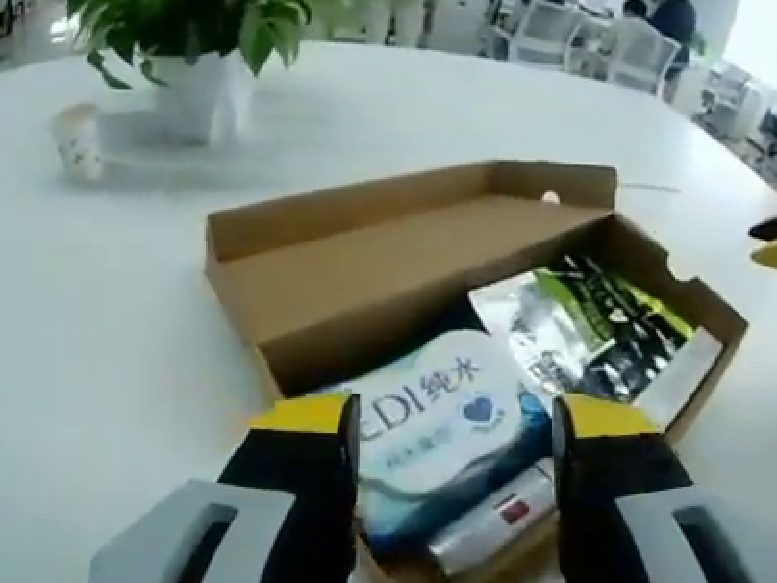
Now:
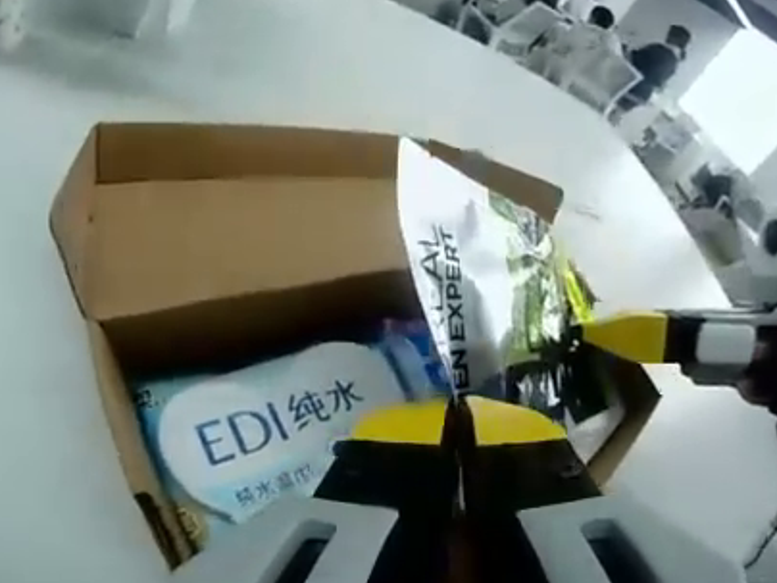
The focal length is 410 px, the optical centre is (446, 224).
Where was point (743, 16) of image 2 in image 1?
out of view
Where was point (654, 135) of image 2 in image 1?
[712, 97]
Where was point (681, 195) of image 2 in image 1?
[756, 148]
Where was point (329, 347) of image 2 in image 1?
[445, 336]
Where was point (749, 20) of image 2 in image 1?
out of view
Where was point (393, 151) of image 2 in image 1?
[464, 178]
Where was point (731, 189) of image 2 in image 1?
out of view
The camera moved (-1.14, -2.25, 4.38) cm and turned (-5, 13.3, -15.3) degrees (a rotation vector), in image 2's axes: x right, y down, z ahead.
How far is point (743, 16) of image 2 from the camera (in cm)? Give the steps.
Same point in image 1: out of view, so can't triangulate
Estimated depth ≈ 408.4 cm
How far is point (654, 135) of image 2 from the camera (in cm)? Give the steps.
Same point in image 1: (712, 97)
Lens distortion: too large to triangulate
Estimated depth ≈ 454.6 cm
